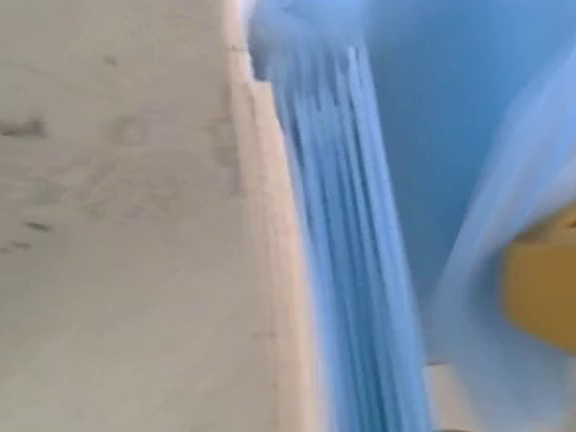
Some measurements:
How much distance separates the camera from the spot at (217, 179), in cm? 51.5
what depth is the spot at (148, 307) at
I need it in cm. 42.5
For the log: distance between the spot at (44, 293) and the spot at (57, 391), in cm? 5.5
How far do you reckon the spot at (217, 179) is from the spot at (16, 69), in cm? 14.3
